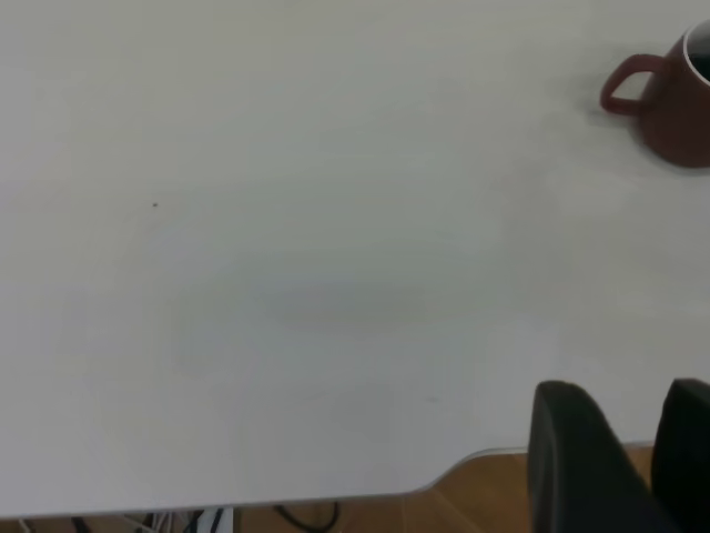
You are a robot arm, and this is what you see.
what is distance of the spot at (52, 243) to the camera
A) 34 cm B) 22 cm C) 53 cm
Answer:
C
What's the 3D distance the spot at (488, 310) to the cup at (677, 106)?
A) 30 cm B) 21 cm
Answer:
B
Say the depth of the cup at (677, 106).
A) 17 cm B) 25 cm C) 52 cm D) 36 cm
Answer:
C
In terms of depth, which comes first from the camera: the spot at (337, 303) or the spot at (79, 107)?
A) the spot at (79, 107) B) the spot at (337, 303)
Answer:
B
